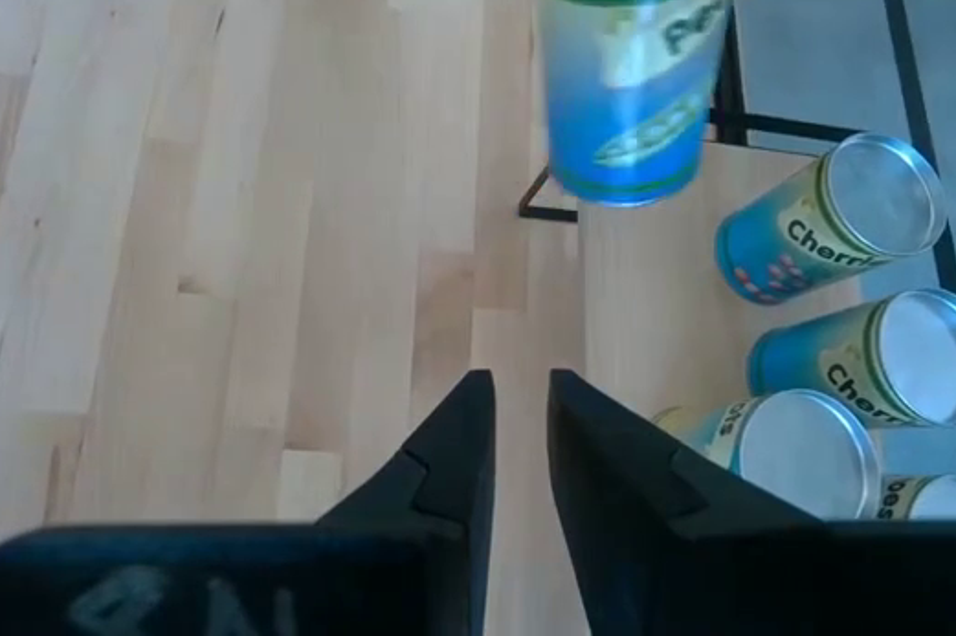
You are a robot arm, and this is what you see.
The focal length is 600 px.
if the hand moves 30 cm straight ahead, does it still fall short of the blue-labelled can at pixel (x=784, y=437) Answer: Nope
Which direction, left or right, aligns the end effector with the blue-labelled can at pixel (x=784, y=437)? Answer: Right
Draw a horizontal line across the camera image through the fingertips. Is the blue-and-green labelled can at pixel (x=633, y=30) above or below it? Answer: Above
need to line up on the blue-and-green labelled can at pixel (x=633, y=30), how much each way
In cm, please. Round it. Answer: 5 cm to the right; 7 cm up
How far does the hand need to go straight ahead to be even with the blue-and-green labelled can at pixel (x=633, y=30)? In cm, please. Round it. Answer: 12 cm
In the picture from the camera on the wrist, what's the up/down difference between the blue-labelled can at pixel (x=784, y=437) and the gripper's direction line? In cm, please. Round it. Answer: 9 cm down
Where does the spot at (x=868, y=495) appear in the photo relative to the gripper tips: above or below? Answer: Below
